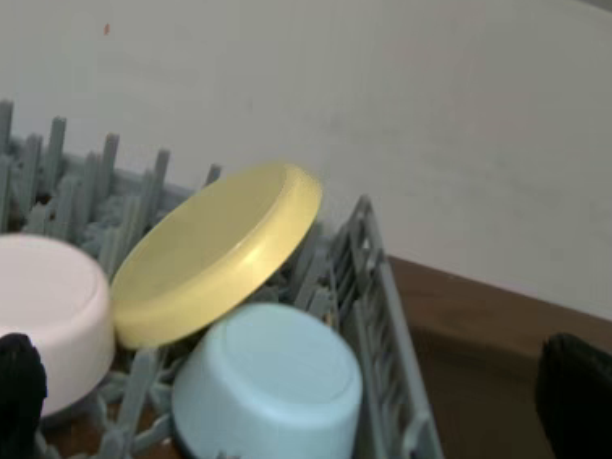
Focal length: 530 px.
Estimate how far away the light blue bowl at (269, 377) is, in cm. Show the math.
Physical size ≈ 10.9 cm
Opposite edges: (175, 386), (361, 386)
Apparent size = 361 - 175 = 186 px
Distance = focal length × physical size / apparent size = 530 × 10.9 / 186 = 31.1 cm
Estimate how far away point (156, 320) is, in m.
0.317
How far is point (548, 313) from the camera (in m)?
0.669
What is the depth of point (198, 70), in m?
0.598
